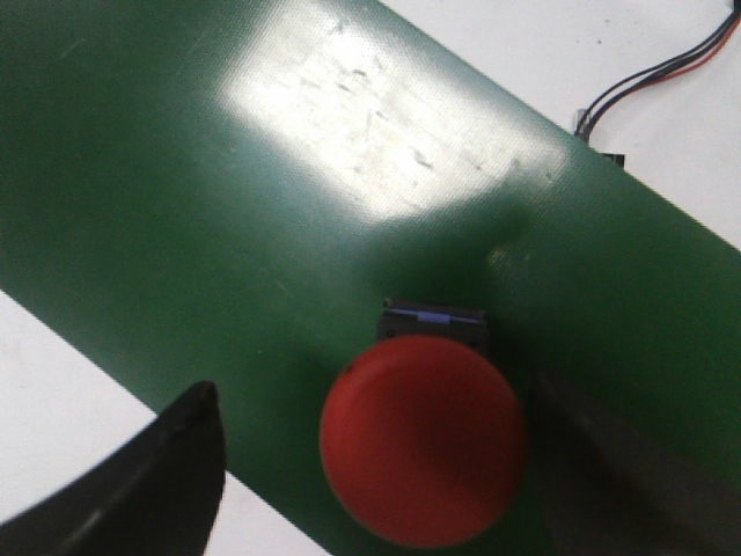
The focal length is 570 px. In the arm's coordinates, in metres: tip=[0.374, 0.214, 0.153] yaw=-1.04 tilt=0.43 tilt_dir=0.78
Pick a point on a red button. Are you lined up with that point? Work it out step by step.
Red button: pixel (423, 443)
Spot straight below the gripper: (377, 419)
Gap right in the image ≈ 0.009 m
Gap up in the image ≈ -0.002 m
Image right, in the arm's axes = (cos(yaw), sin(yaw)) = (cos(-1.04), sin(-1.04)) = (0.506, -0.862)
Image up, in the arm's axes = (-sin(yaw), cos(yaw)) = (0.862, 0.506)
Move = gap right × image right + gap up × image up = 0.009 × (0.506, -0.862) + (-0.002) × (0.862, 0.506) = (0.003, -0.009) m
Target = tip + move = (0.374, 0.214) + (0.003, -0.009) = (0.377, 0.205) m
Distance to move = √(0.003² + (-0.009)²) = 0.009 m
Lined up (within 0.02 m)? 0.009 < 0.02, so yes
